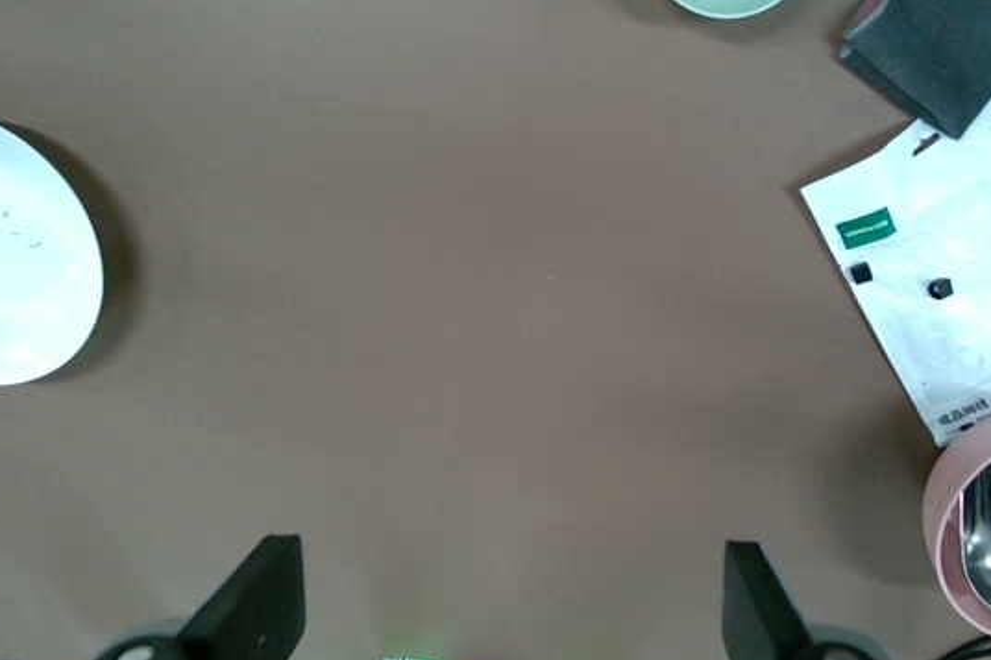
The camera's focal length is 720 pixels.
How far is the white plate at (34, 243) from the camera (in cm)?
58.8
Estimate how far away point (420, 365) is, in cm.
61.0
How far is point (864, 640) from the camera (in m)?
0.678
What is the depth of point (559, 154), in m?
0.558
